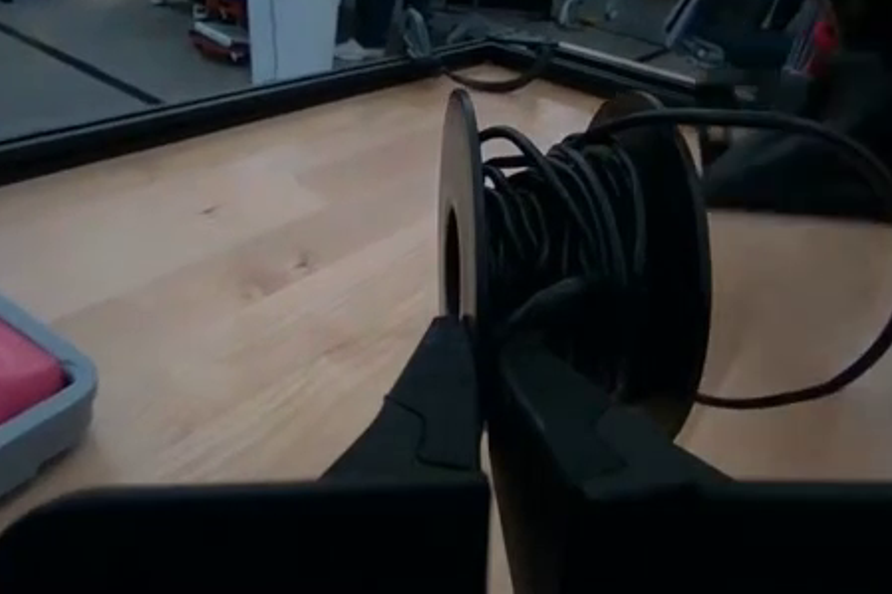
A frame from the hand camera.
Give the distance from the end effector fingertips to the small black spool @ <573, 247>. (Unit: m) From the fingertips, the distance to the small black spool @ <573, 247> comes to 0.026 m.
